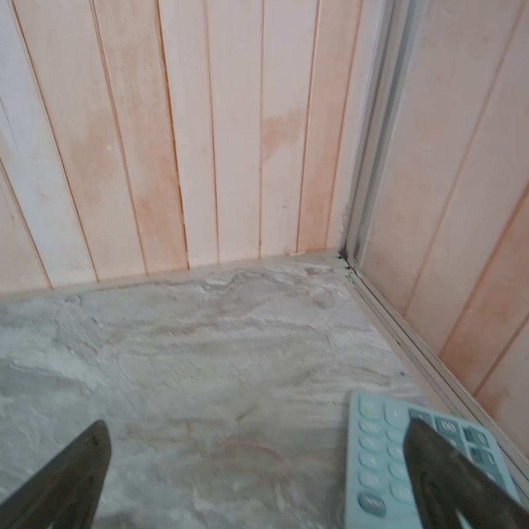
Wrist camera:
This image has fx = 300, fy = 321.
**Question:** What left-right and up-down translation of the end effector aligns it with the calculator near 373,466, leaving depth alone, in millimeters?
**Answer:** 83 mm to the right, 138 mm down

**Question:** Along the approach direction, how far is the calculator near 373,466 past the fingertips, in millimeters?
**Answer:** Approximately 77 mm

